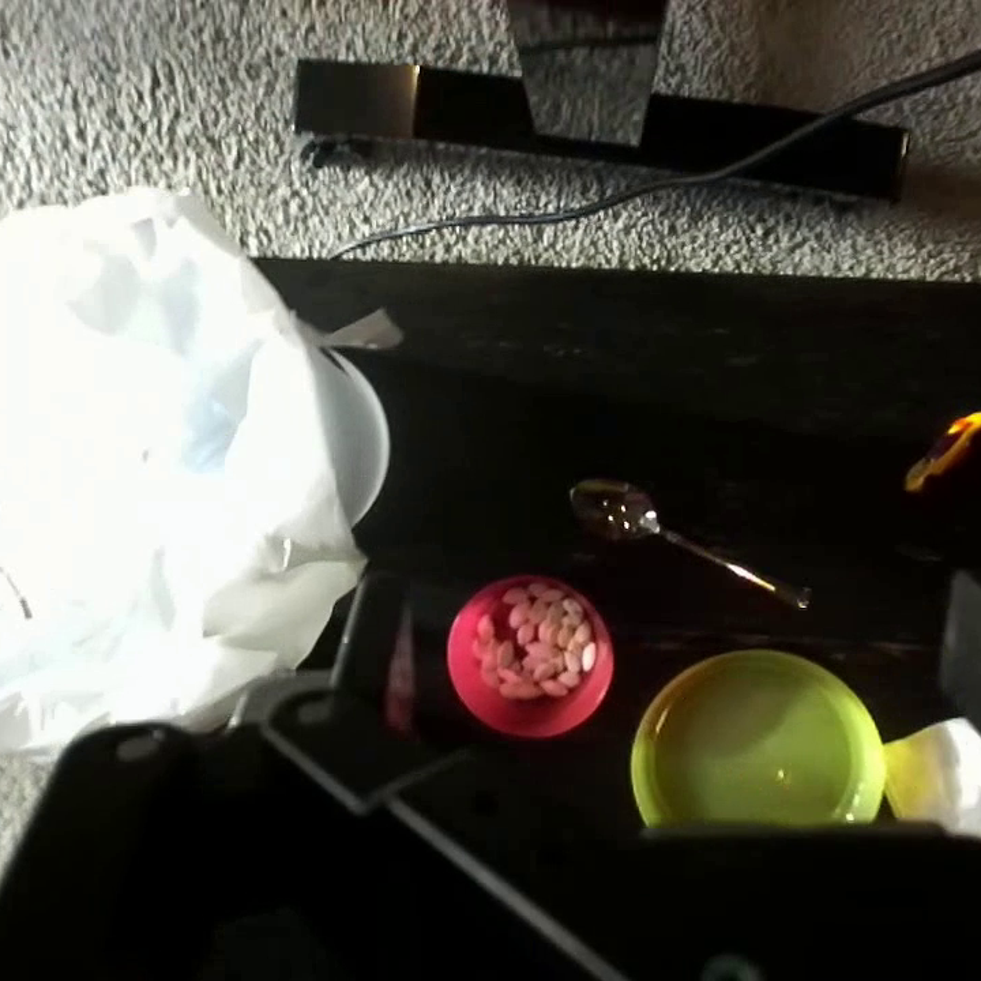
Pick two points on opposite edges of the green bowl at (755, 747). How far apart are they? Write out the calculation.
Physical size ≈ 18.0 cm
Opposite edges: (635, 739), (877, 736)
Apparent size = sqrt((877 - 635)^2 + (739 - 736)^2) = 242 px
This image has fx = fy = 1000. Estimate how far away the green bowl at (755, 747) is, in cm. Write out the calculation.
Distance = focal length * physical size / apparent size = 1000 * 18.0 / 242 = 74.4 cm
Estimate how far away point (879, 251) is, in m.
1.13
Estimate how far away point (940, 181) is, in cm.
110.8
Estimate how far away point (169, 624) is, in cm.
47.1
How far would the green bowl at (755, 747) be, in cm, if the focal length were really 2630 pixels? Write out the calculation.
Distance = focal length * physical size / apparent size = 2630 * 18.0 / 242 = 195.6 cm
